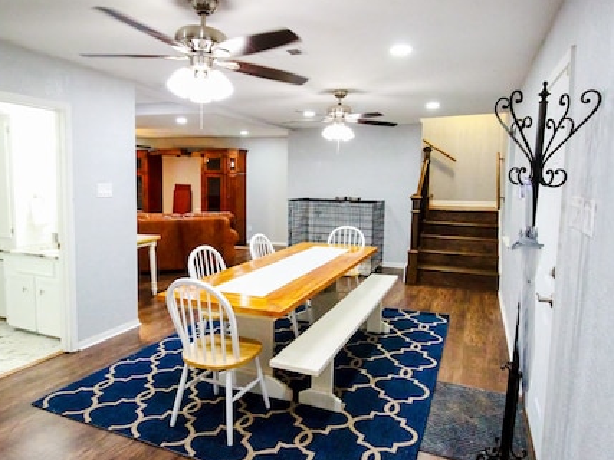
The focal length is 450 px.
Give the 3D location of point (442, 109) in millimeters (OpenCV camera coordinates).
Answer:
(1673, -1505, 5733)

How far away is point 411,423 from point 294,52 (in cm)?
251

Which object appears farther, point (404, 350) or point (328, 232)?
point (328, 232)

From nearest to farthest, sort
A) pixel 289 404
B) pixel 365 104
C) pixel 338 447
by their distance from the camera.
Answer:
pixel 338 447 → pixel 289 404 → pixel 365 104

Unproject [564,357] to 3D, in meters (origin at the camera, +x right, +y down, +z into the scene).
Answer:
(1.01, 0.50, 1.84)

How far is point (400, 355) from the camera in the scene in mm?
3701

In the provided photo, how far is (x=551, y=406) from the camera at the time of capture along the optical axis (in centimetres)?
202

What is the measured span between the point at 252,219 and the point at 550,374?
791 centimetres

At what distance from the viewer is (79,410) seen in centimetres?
265

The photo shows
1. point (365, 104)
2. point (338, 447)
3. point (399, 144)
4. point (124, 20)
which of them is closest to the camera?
point (124, 20)

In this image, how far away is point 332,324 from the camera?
10.3 feet

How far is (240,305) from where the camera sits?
2470mm

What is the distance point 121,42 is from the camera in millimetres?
2874

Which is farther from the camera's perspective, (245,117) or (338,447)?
(245,117)

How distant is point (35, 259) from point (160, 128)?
488 centimetres

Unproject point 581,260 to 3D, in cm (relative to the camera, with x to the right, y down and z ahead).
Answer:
(96, 11, 165)

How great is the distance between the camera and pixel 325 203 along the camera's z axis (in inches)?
291

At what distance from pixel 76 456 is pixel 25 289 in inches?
87.1

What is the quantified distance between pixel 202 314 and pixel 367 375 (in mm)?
1450

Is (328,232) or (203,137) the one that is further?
(203,137)

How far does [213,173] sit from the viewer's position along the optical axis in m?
9.20

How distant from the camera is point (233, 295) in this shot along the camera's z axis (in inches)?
105

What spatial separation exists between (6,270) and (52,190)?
2.82 ft
